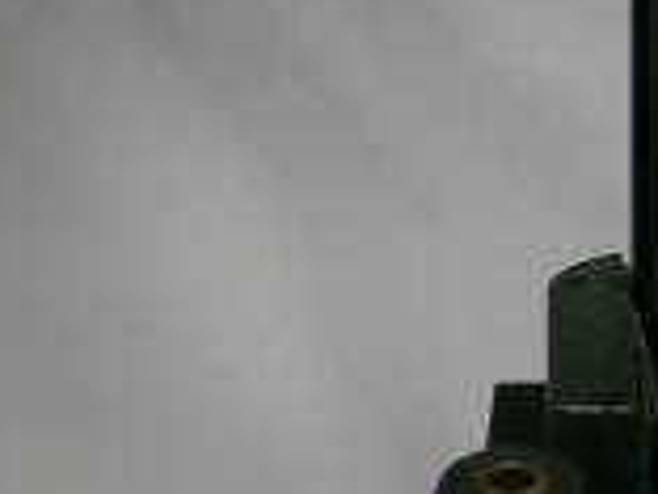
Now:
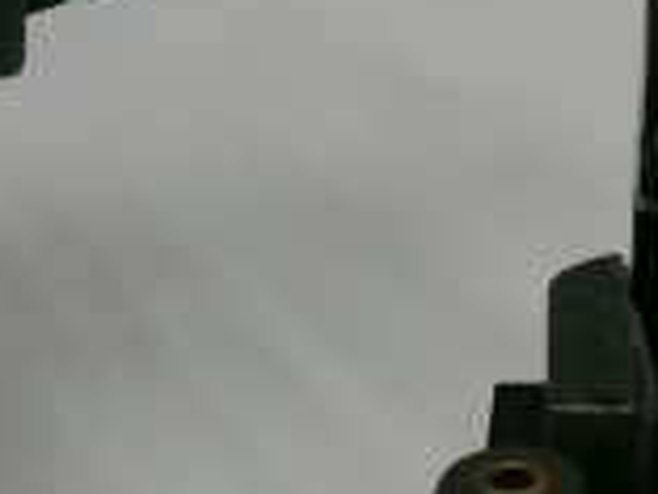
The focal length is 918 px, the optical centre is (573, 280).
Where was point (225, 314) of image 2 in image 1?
out of view
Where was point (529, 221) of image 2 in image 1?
out of view
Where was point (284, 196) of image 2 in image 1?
out of view
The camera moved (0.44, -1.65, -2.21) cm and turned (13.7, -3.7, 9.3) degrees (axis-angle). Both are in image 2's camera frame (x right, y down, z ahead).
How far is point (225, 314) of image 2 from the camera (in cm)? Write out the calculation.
In image 1: out of view, so can't triangulate
Depth by eye ≈ 28.3 cm
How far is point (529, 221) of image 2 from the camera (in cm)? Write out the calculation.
In image 1: out of view, so can't triangulate
Depth by eye ≈ 30.6 cm
